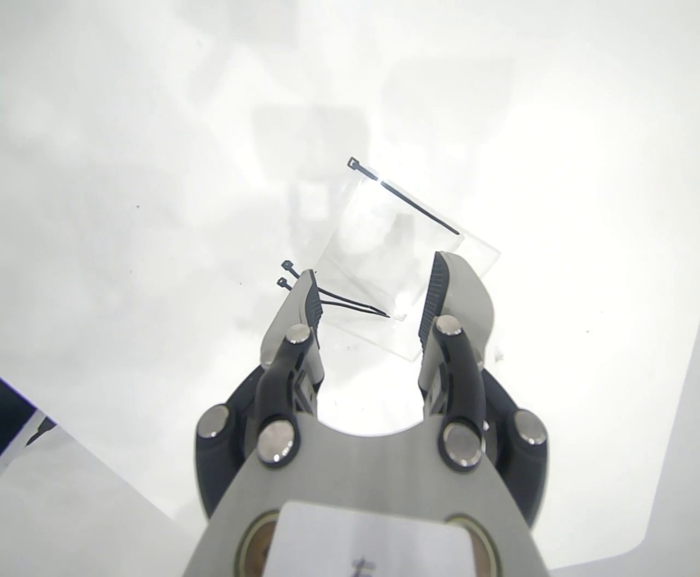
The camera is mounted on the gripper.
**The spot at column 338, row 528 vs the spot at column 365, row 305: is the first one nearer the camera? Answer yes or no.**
yes

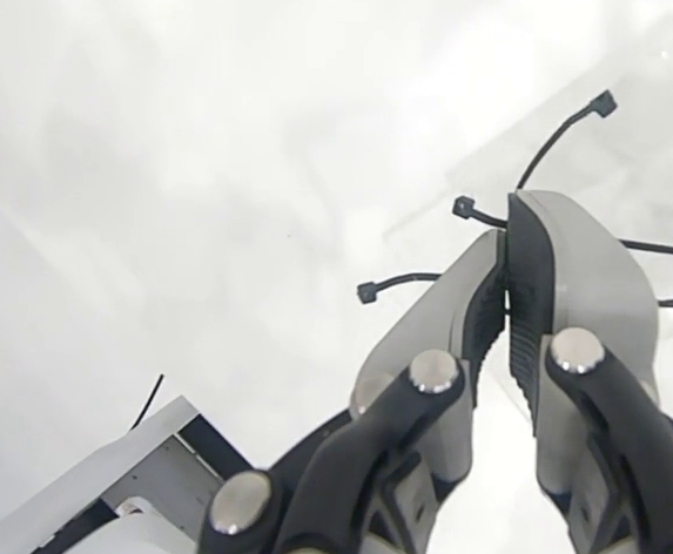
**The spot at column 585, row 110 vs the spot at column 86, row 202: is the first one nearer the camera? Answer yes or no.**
yes

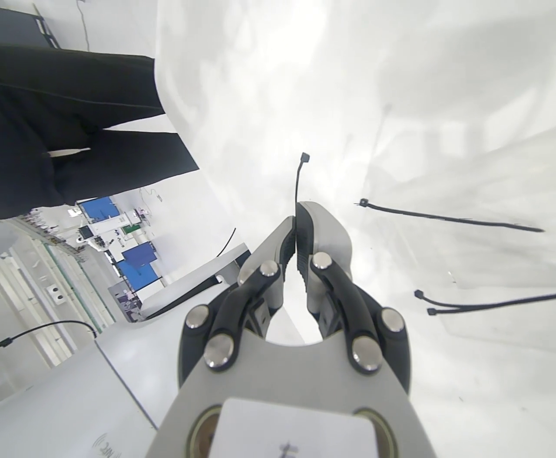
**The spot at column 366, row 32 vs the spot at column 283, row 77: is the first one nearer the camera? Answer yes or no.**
yes

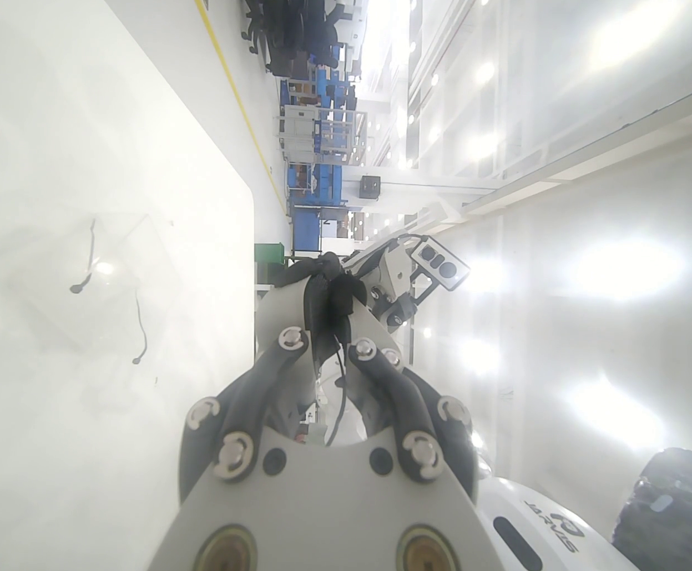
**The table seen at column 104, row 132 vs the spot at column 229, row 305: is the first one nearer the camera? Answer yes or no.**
yes

